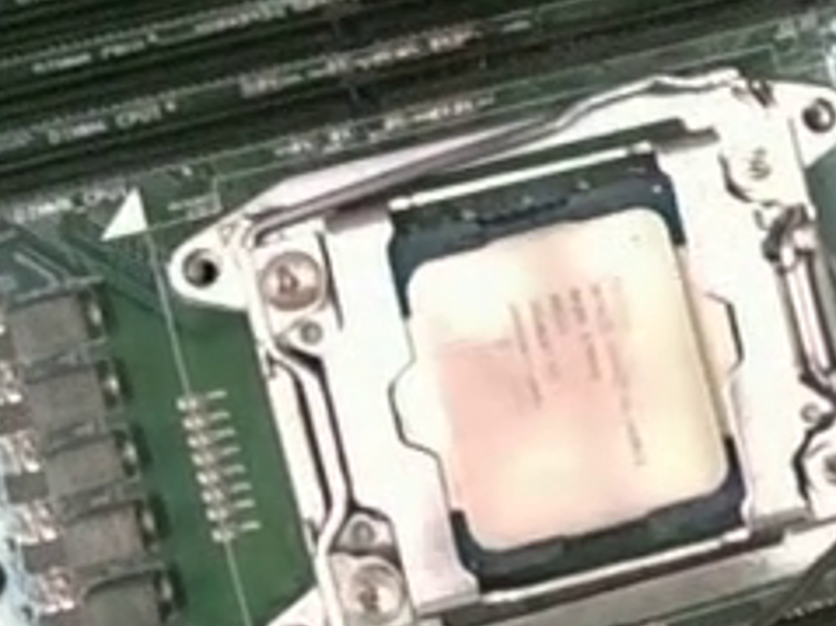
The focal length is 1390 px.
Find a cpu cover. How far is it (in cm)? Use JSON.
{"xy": [781, 302], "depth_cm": 20.5}
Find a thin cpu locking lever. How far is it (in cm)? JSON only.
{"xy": [781, 617], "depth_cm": 20.7}
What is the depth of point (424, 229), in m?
0.201
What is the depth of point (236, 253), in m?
0.200
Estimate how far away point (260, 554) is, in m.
0.201
